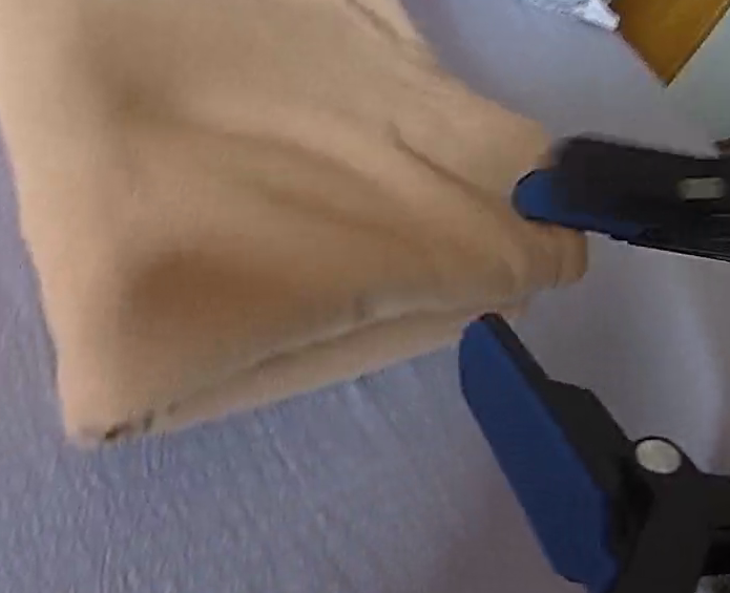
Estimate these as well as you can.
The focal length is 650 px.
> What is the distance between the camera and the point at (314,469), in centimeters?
roughly 20.1 centimeters
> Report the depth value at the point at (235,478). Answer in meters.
roughly 0.186 meters
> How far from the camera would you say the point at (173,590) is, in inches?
roughly 6.2 inches
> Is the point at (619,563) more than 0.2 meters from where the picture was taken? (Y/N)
N
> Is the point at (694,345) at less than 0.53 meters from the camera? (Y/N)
Y
